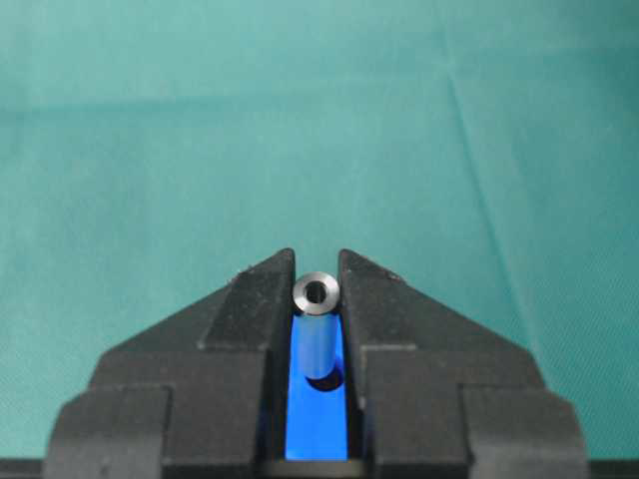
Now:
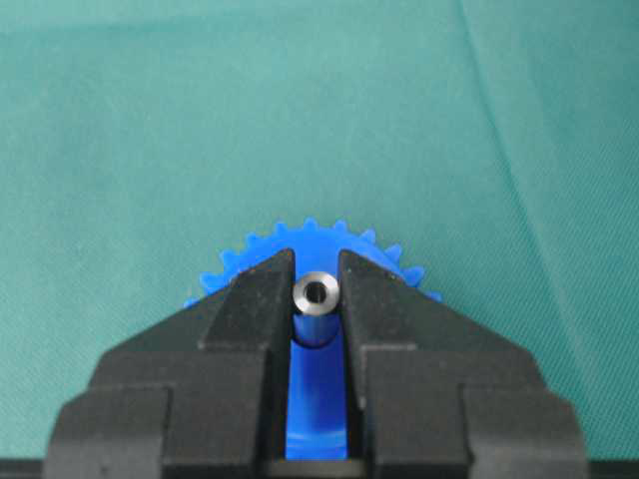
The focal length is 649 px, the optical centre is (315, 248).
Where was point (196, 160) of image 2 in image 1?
[224, 222]
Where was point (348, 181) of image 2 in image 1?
[355, 243]
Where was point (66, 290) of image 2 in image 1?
[112, 335]
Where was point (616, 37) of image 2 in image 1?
[588, 119]
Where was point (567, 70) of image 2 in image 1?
[545, 148]
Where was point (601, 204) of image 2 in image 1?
[572, 266]
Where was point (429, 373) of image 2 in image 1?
on the gripper
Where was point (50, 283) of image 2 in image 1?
[99, 328]
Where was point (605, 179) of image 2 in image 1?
[576, 244]
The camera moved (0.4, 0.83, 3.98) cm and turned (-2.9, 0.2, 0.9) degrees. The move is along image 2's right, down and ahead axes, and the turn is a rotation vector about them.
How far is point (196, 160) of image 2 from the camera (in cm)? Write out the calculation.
In image 1: (224, 222)
Lens distortion: small
Without the rotation = (224, 222) rotated by (2.9, -0.2, -0.9) degrees = (221, 190)
Disparity in y = 190 − 160 = 30 px
Pixels from centre = 190 − 248 = -58 px
Depth = (focal length × move down − pixels from centre × move ahead) ÷ disparity = (649 × 0.83 − (-58) × 3.98) ÷ 30 = (538.67 − (-230.84)) ÷ 30 = 769.51 ÷ 30 = 25.7 cm
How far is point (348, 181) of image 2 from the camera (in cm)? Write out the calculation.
In image 1: (355, 243)
Lens distortion: small
Without the rotation = (355, 243) rotated by (2.9, -0.2, -0.9) degrees = (352, 210)
Disparity in y = 210 − 181 = 29 px
Pixels from centre = 210 − 248 = -38 px
Depth = (focal length × move down − pixels from centre × move ahead) ÷ disparity = (649 × 0.83 − (-38) × 3.98) ÷ 29 = (538.67 − (-151.24)) ÷ 29 = 689.91 ÷ 29 = 23.8 cm
